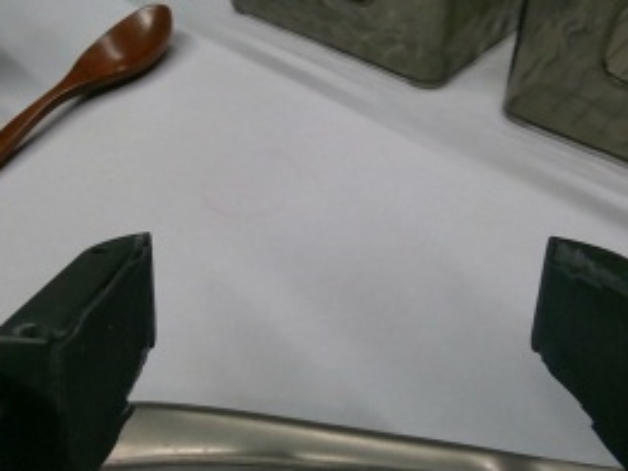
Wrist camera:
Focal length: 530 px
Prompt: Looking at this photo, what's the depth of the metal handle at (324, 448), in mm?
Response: 132 mm

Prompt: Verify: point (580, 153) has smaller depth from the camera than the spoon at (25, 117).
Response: yes

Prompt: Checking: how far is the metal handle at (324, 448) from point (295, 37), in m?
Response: 0.218 m

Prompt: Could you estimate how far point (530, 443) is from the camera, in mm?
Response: 132 mm

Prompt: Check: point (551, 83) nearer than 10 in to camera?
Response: yes

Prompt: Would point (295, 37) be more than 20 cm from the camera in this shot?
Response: yes

